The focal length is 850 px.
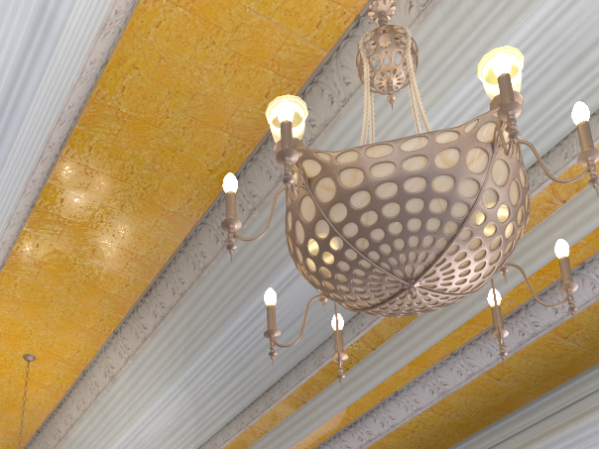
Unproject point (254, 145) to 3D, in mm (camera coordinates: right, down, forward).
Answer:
(-246, -398, 4900)

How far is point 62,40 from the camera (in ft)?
12.5

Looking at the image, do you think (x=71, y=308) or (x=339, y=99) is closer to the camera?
(x=339, y=99)

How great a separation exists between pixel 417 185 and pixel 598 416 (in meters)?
2.30

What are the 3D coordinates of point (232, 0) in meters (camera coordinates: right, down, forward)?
(-0.31, -0.95, 4.28)

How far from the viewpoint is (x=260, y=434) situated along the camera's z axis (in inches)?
219

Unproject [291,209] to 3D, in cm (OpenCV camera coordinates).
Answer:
(-2, -4, 252)

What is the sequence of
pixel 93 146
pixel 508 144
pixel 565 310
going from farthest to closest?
pixel 93 146 > pixel 565 310 > pixel 508 144

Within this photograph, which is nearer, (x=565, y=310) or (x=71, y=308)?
(x=565, y=310)

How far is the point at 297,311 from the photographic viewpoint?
16.9 ft

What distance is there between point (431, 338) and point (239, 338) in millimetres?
1350

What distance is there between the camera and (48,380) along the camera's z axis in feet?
21.3

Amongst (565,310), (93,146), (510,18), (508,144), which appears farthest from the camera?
(93,146)

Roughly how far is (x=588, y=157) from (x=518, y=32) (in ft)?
5.62

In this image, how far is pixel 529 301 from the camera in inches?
168

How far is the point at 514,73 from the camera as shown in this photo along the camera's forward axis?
2.45m

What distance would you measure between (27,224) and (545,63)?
2.97 m

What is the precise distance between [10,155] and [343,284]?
230cm

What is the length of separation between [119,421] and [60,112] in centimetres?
265

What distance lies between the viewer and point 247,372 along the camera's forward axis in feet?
18.1

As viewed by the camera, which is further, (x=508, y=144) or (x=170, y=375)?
(x=170, y=375)

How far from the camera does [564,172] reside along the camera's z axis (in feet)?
13.1

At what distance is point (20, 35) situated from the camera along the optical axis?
3.74m
